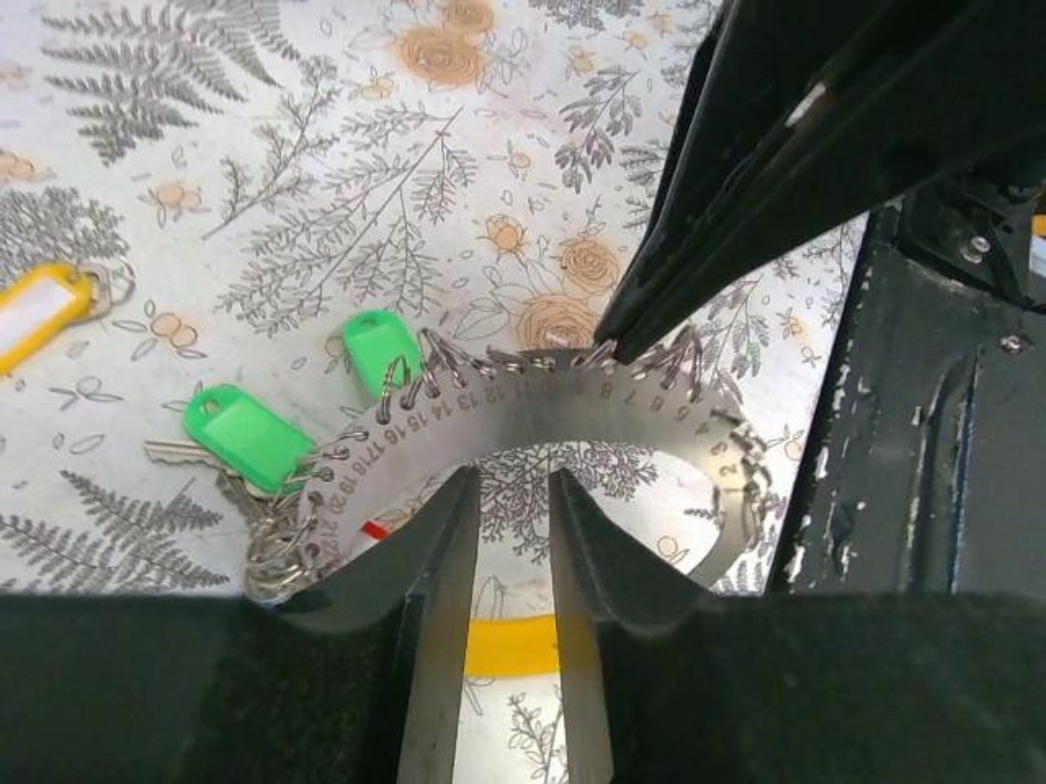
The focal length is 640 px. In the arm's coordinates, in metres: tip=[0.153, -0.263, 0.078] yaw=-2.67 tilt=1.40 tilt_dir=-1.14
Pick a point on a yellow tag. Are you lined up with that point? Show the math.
Yellow tag: at (49, 298)
Where the gripper would land if it went straight down: (465, 557)
Error right in the image ≈ -0.145 m
Error up in the image ≈ 0.076 m
Image right, in the arm's axes = (cos(yaw), sin(yaw)) = (cos(-2.67), sin(-2.67)) = (-0.891, -0.454)
Image up, in the arm's axes = (-sin(yaw), cos(yaw)) = (0.454, -0.891)
Move = error right · image right + error up · image up = -0.145 · (-0.891, -0.454) + 0.076 · (0.454, -0.891) = (0.164, -0.002) m
Goal = tip + move = (0.153, -0.263) + (0.164, -0.002) = (0.317, -0.265) m
Length of the move = √(0.164² + (-0.002)²) = 0.164 m
Lined up (within 0.02 m)? 0.164 ≥ 0.02, so no
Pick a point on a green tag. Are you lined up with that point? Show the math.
Green tag: at (223, 417)
Where the gripper would land if it went straight down: (465, 557)
Error right in the image ≈ -0.082 m
Error up in the image ≈ 0.040 m
Image right, in the arm's axes = (cos(yaw), sin(yaw)) = (cos(-2.67), sin(-2.67)) = (-0.891, -0.454)
Image up, in the arm's axes = (-sin(yaw), cos(yaw)) = (0.454, -0.891)
Move = error right · image right + error up · image up = -0.082 · (-0.891, -0.454) + 0.040 · (0.454, -0.891) = (0.091, 0.002) m
Goal = tip + move = (0.153, -0.263) + (0.091, 0.002) = (0.244, -0.261) m
Length of the move = √(0.091² + 0.002²) = 0.091 m
Lined up (within 0.02 m)? 0.091 ≥ 0.02, so no
